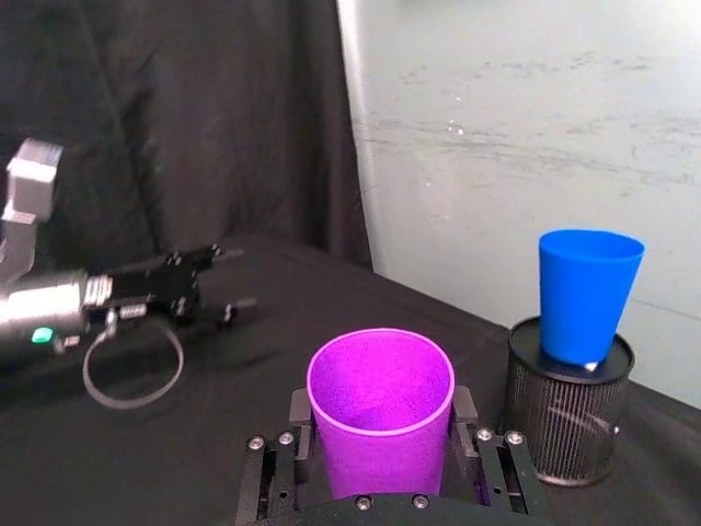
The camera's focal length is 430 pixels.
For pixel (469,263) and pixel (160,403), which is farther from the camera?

pixel (469,263)

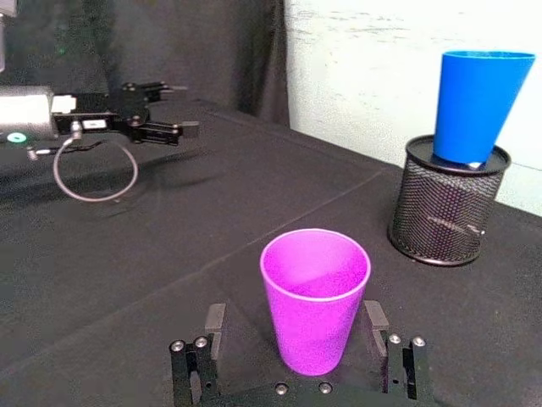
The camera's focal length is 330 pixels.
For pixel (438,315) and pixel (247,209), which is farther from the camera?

pixel (247,209)

